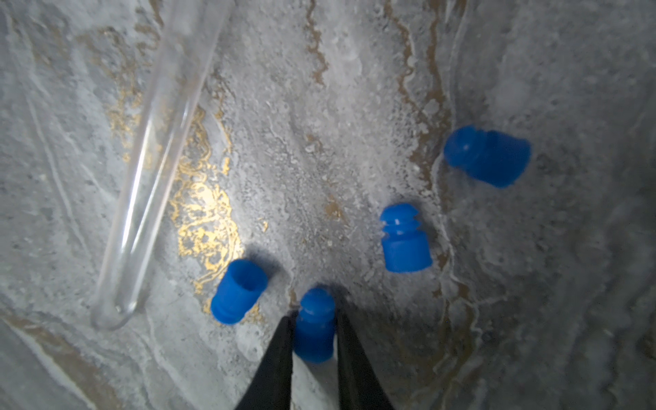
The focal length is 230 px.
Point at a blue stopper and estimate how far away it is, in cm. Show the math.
Pixel: (244, 281)
Endpoints: (219, 283), (255, 301)
Span in pixels = √((255 − 219)² + (301 − 283)²) = 40 px
Real span ≈ 1.4 cm
Depth = focal length × real span / span in pixels = 230 × 1.4 / 40 = 8.1 cm
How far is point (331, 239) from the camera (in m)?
0.090
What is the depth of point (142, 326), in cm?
9.8
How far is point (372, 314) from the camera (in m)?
0.094
